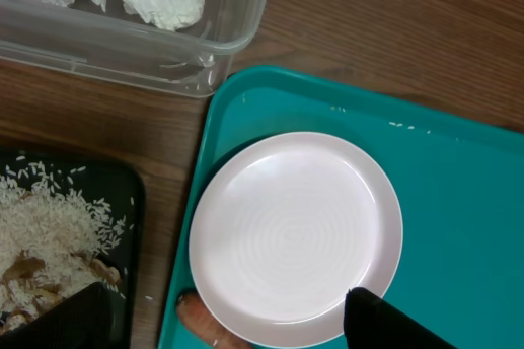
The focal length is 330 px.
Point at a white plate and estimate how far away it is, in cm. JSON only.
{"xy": [295, 239], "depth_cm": 29.3}
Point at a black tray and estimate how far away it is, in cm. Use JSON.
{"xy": [108, 181], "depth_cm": 26.3}
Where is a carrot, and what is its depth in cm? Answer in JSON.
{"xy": [203, 325], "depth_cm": 26.7}
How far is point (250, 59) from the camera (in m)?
0.274
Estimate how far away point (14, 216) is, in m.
0.251
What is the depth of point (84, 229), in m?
0.262
